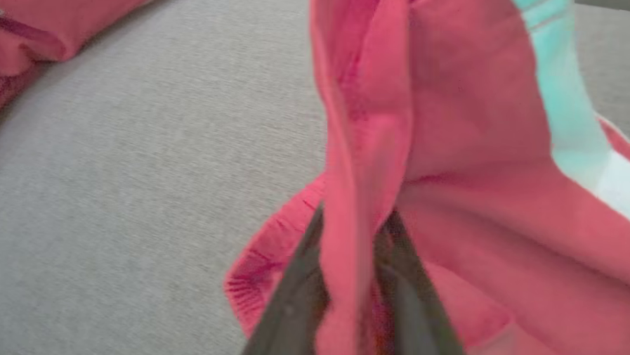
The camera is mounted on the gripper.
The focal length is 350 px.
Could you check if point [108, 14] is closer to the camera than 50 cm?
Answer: yes
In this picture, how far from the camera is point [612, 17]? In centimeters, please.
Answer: 20.5 cm
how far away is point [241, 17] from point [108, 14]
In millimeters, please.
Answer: 116 mm
